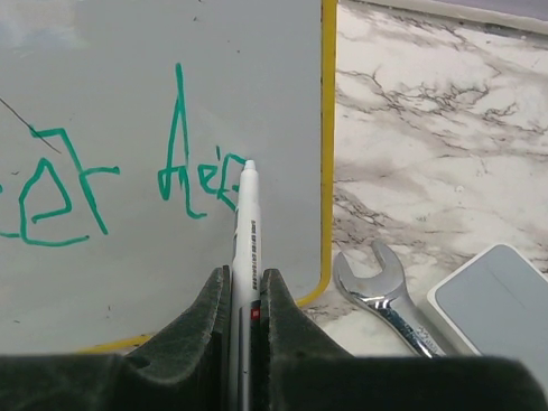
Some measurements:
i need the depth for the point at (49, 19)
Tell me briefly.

In this image, the depth of the point at (49, 19) is roughly 14.4 cm.

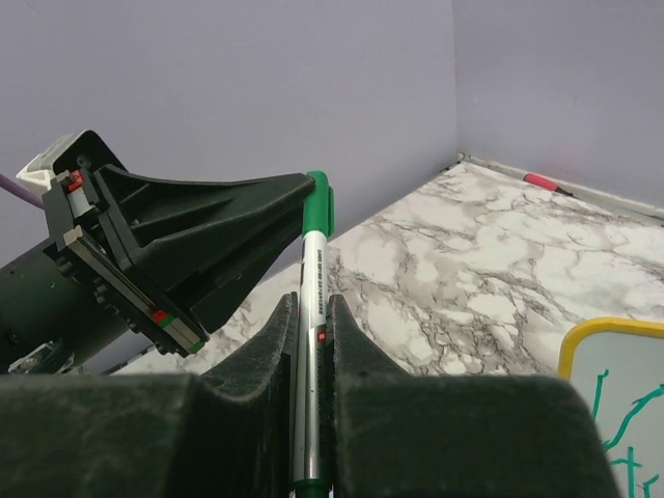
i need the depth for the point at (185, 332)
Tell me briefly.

In this image, the depth of the point at (185, 332) is roughly 18.1 cm.

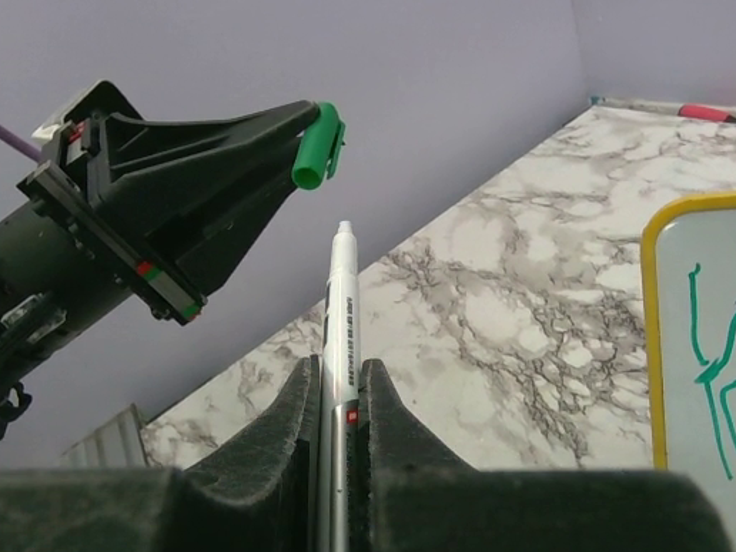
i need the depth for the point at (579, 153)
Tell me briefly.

In this image, the depth of the point at (579, 153) is roughly 67.9 cm.

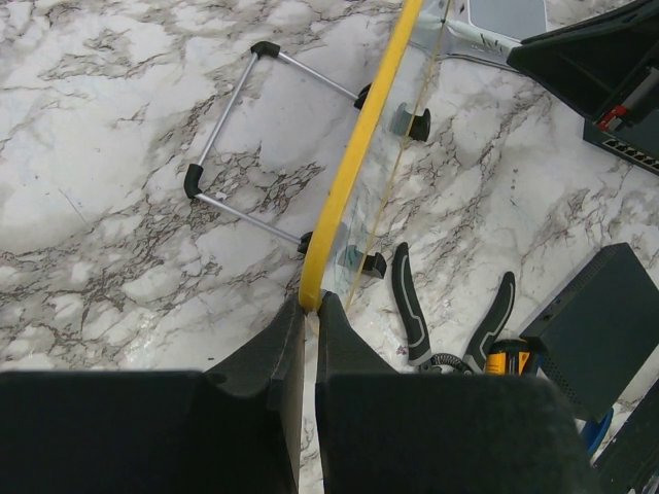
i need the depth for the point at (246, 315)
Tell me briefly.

In this image, the depth of the point at (246, 315) is roughly 30.7 cm.

